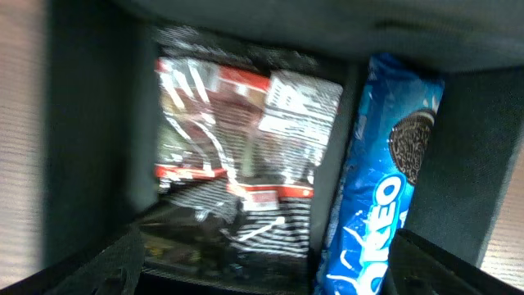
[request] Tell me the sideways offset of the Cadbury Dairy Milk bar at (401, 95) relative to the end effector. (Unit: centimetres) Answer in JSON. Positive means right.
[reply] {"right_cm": 7.4}
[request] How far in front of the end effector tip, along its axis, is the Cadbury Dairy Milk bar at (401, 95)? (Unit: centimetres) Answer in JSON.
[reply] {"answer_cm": 7.0}
